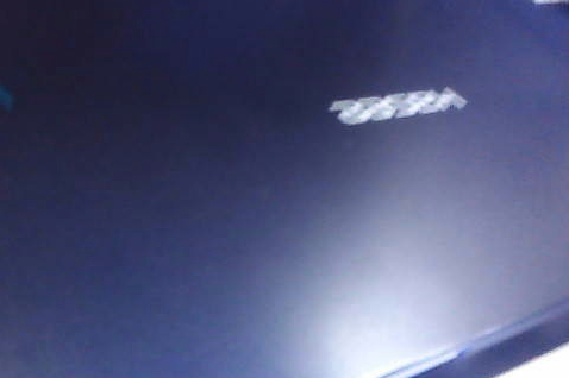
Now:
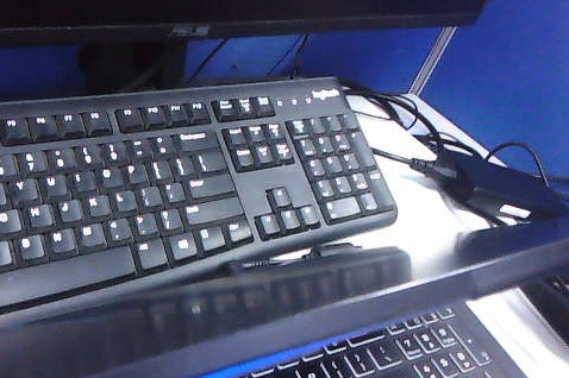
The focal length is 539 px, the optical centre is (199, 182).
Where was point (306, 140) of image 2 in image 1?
out of view
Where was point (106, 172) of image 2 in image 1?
out of view
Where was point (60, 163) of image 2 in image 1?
out of view
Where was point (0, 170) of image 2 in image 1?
out of view
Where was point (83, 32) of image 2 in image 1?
out of view
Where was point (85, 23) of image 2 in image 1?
out of view
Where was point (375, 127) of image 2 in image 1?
out of view
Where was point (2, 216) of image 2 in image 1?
out of view
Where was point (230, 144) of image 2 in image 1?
out of view
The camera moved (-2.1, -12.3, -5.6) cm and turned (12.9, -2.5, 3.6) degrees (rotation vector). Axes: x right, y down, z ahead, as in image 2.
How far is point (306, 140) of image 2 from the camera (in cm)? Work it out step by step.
In image 1: out of view, so can't triangulate
Depth by eye: about 45.6 cm
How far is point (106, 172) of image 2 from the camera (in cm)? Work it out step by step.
In image 1: out of view, so can't triangulate
Depth by eye: about 37.1 cm
